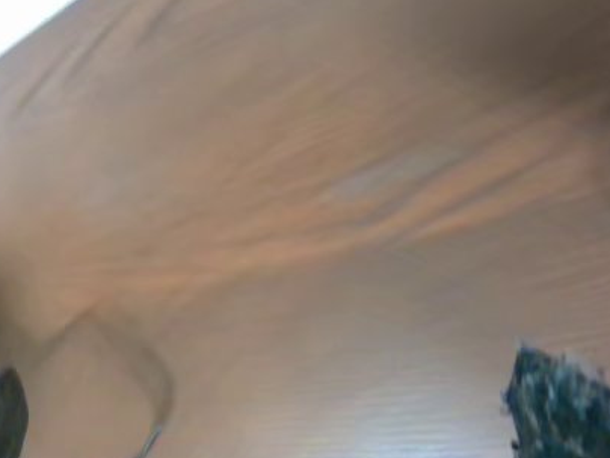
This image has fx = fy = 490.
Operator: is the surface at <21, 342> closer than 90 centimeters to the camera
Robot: Yes
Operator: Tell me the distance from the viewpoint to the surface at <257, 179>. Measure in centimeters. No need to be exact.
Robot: 37 centimeters
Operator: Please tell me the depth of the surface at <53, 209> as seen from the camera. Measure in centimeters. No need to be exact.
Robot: 46 centimeters
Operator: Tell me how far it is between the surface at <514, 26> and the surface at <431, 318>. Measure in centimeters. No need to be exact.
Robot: 18 centimeters
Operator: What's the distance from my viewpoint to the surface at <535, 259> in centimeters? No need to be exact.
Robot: 28 centimeters
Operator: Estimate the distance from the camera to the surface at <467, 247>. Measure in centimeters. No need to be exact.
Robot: 30 centimeters
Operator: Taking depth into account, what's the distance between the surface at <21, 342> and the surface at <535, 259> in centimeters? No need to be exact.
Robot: 45 centimeters
